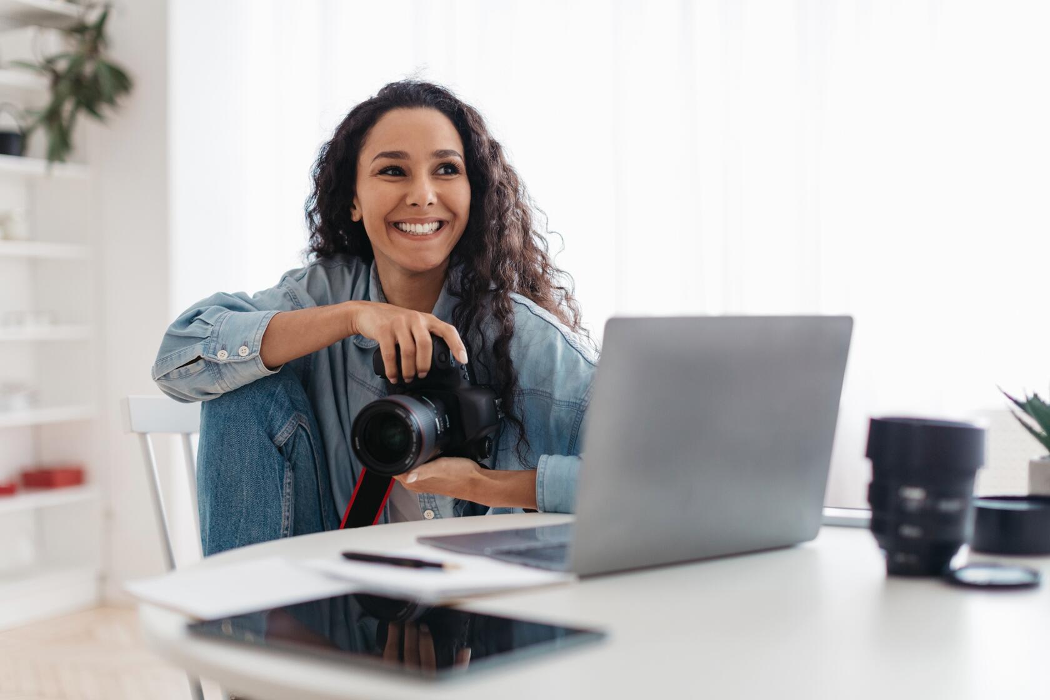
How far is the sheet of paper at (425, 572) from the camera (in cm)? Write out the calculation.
Edges: (309, 561), (572, 580)
Real size ≈ 18.4 cm
Size in pixels = √((572 - 309)² + (580 - 561)²) = 264 px
Focal length ≈ 1010 px
Distance from the camera = focal length × real size / size in pixels = 1010 × 18.4 / 264 = 70.4 cm
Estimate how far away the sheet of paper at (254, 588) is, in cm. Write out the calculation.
Edges: (127, 586), (354, 588)
Real size ≈ 15.7 cm
Size in pixels = √((354 - 127)² + (588 - 586)²) = 227 px
Distance from the camera = focal length × real size / size in pixels = 1010 × 15.7 / 227 = 69.9 cm
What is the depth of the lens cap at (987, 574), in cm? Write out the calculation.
Edges: (944, 575), (1041, 575)
Real size ≈ 7.4 cm
Size in pixels = 1041 - 944 = 97 px
Distance from the camera = focal length × real size / size in pixels = 1010 × 7.4 / 97 = 77.1 cm
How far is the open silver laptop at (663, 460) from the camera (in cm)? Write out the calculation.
Edges: (422, 541), (816, 536)
Real size ≈ 31.2 cm
Size in pixels = √((816 - 422)² + (541 - 536)²) = 394 px
Distance from the camera = focal length × real size / size in pixels = 1010 × 31.2 / 394 = 80.0 cm
